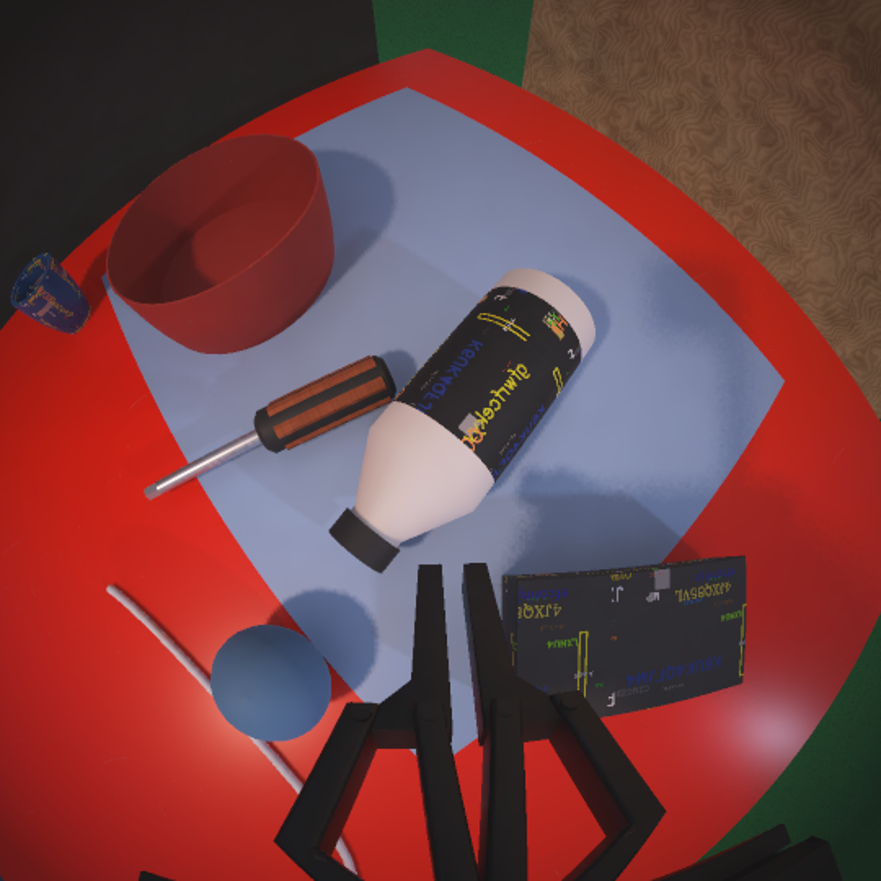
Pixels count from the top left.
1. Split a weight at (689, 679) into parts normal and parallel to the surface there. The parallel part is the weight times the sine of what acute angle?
0°
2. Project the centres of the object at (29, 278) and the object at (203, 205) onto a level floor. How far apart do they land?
16 cm
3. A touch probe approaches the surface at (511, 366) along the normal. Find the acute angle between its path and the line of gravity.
14°
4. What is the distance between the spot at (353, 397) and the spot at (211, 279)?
15 cm
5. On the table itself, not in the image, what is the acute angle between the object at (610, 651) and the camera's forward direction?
88°
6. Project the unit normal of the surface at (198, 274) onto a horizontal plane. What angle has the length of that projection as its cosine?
90°
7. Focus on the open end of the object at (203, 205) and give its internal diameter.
14 cm
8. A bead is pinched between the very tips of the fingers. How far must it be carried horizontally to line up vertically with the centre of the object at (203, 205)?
23 cm
